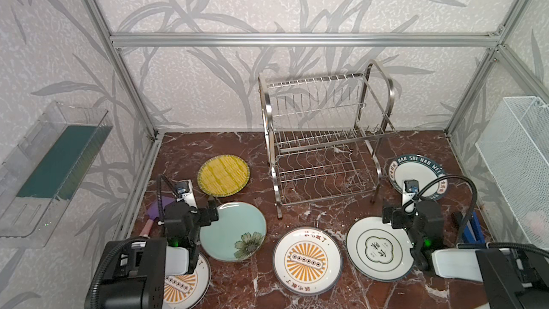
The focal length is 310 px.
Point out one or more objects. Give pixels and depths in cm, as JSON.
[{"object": "stainless steel dish rack", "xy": [322, 144], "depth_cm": 75.9}]
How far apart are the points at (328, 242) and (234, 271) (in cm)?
28.2
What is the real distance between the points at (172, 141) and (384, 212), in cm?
82.8
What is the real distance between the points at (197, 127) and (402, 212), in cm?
85.3
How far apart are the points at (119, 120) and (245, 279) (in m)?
0.680
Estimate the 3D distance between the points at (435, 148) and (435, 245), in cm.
54.7
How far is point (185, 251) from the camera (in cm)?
68.7
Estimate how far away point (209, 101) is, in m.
1.178
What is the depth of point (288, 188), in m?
1.072
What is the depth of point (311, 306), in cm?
82.8
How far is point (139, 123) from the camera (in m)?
1.198
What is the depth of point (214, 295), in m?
0.846
